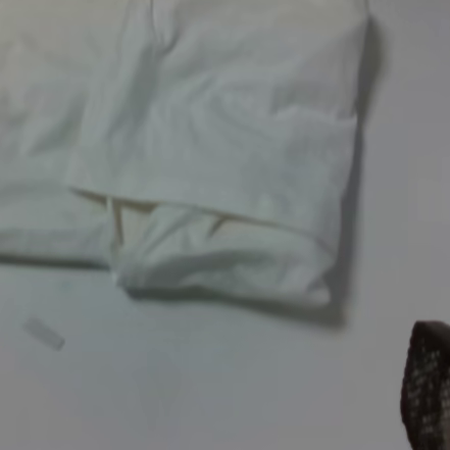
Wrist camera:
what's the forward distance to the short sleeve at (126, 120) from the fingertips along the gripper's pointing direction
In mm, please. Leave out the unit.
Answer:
342
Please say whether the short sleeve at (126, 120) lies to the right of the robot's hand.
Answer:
no
